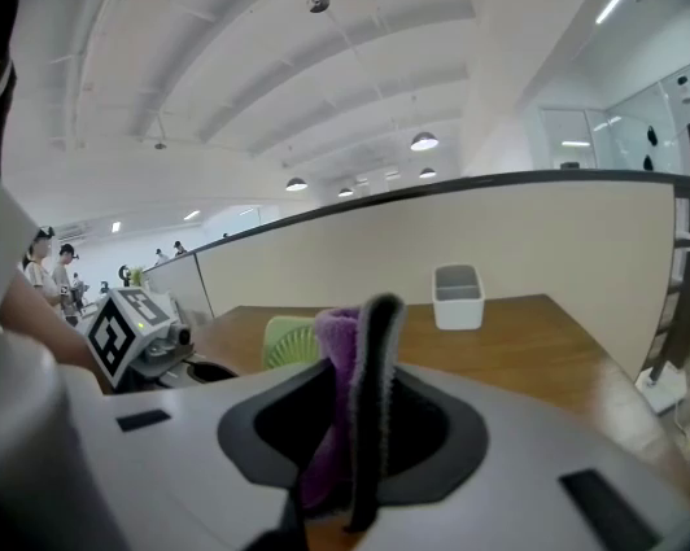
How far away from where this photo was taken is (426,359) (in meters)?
0.278

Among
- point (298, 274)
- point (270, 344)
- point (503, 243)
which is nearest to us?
point (270, 344)

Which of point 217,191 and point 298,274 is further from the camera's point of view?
point 217,191

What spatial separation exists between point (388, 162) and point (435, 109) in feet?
7.183

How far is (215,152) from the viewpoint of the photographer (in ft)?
11.461

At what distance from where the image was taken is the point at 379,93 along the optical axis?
286.2 cm

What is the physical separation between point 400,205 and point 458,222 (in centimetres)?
13.4

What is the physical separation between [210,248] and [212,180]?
165.36 inches

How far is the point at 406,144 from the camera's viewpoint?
4.428 m

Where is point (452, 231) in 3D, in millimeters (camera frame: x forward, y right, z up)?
(380, 231, 94)

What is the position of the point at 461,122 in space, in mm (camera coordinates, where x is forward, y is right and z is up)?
(3491, 2791, 3733)

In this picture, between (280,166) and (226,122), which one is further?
(280,166)

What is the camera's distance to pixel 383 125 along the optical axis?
3779 millimetres

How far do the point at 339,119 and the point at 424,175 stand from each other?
2.971m

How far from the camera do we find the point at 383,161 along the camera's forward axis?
5204 millimetres

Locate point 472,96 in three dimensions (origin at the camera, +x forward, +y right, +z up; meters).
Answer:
(2.403, 2.379, 3.394)

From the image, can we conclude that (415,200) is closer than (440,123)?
Yes

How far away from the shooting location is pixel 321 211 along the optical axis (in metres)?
0.500

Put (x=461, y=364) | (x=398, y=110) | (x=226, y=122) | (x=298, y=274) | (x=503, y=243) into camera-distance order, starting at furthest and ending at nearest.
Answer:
(x=398, y=110) → (x=226, y=122) → (x=298, y=274) → (x=503, y=243) → (x=461, y=364)

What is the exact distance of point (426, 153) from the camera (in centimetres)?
484.4

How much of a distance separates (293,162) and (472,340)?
587.4cm

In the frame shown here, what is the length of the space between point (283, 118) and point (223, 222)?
3324 millimetres

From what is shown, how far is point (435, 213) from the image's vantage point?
384mm
